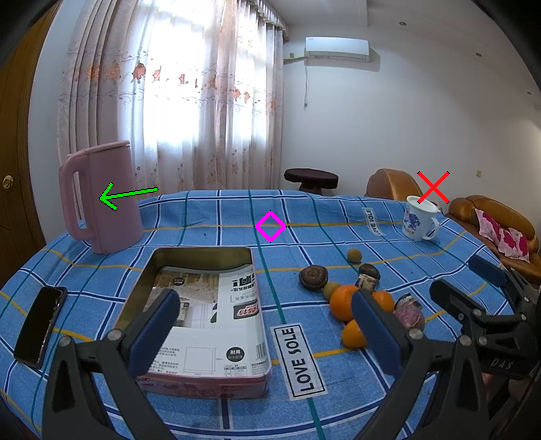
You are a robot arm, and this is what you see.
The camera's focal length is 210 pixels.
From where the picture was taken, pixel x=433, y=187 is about 1933 mm away.
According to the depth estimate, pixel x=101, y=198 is 295 mm from the camera.
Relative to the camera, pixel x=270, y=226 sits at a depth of 462 mm.
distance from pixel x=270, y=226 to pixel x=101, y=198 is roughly 364 mm
